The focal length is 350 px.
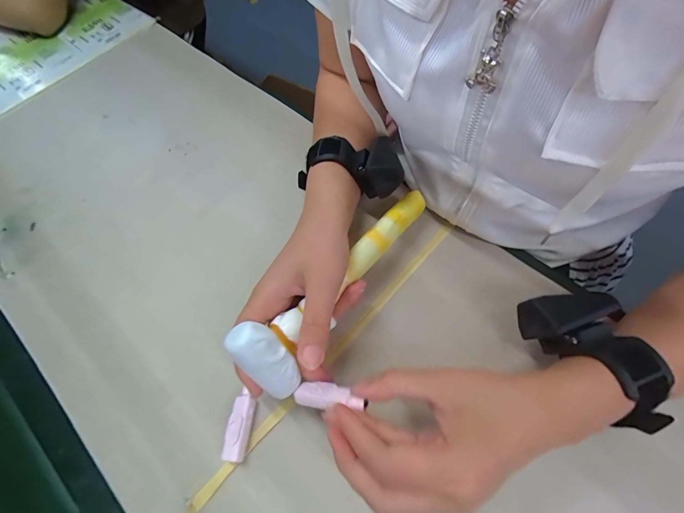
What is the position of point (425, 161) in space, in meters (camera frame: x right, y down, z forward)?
(0.080, -0.091, 0.335)

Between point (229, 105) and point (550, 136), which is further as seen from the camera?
point (229, 105)

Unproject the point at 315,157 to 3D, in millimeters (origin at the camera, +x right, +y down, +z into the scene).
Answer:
(-24, -90, 317)

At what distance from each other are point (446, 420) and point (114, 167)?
1.486 ft

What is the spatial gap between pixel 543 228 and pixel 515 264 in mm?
53

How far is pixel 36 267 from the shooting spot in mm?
369

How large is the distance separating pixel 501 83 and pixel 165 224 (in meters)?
0.357

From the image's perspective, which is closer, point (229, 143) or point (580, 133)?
point (580, 133)

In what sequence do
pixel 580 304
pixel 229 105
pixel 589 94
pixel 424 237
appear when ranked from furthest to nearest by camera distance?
pixel 229 105 → pixel 424 237 → pixel 580 304 → pixel 589 94

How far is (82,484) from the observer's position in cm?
27.8

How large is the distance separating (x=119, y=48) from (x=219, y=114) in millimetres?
239

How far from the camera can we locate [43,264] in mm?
373

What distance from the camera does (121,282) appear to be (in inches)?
15.08

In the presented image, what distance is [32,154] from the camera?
43.7cm

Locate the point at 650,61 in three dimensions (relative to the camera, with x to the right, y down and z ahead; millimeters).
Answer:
(137, -87, 155)

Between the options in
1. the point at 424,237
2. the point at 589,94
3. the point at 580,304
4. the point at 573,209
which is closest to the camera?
the point at 589,94

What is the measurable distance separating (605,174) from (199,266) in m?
0.388

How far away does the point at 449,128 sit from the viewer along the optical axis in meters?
0.239

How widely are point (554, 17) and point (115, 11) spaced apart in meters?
0.693

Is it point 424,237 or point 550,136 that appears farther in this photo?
point 424,237

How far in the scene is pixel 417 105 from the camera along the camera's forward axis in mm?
241

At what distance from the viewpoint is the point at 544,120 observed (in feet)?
0.640

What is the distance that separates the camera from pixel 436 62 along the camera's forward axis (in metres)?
0.213
